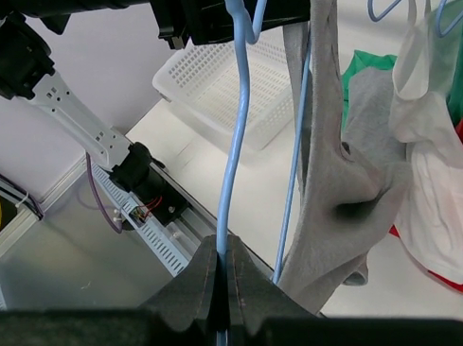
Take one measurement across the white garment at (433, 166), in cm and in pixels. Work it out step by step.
Actual span ≈ 29.8 cm
Edge pixels: (425, 17), (439, 274)
Span in the image = √((439 − 425)² + (274 − 17)²) = 257 px
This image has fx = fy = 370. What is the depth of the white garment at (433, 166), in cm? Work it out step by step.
Depth = focal length × actual span ÷ span in the image = 370 × 29.8 ÷ 257 = 42.9 cm
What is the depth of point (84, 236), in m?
0.835
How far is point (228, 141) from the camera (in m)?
0.776
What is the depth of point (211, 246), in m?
0.126
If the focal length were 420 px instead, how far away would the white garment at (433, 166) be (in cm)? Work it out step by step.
Depth = focal length × actual span ÷ span in the image = 420 × 29.8 ÷ 257 = 48.7 cm
